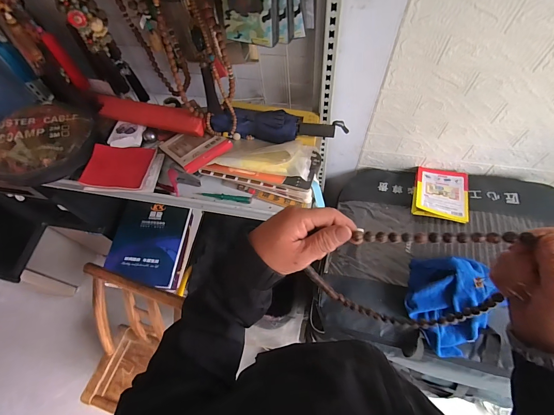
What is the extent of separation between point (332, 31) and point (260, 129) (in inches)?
10.49

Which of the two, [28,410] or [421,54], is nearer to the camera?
[421,54]

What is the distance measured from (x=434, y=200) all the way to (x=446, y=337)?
0.39 m

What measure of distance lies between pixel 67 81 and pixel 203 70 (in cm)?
40.3

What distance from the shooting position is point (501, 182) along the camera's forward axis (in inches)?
35.15

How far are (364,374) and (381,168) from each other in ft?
2.64

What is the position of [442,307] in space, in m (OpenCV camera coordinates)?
(0.406, 0.247, 0.710)

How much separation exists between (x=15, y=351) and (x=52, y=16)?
1.66 m

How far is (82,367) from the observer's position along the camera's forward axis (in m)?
1.53

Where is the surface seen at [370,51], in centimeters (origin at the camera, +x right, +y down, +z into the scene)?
(21.9, -36.5, 67.5)

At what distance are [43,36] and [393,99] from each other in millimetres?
876

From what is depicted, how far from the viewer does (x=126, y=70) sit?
758mm

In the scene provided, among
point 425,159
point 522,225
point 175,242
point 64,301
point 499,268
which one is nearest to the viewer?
point 499,268

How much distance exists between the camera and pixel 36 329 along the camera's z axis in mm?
1554

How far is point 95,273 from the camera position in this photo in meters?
0.98

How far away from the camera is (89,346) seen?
61.96 inches

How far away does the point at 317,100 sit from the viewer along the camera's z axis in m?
0.76

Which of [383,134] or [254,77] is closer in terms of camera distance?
[254,77]

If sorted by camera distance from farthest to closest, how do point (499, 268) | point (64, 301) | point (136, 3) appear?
1. point (64, 301)
2. point (136, 3)
3. point (499, 268)

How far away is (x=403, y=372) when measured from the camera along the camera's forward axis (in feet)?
2.91

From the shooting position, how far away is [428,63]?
0.67 meters

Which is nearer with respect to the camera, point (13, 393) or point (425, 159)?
point (425, 159)

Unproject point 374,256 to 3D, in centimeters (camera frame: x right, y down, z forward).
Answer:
(29.0, 14.5, 85.7)
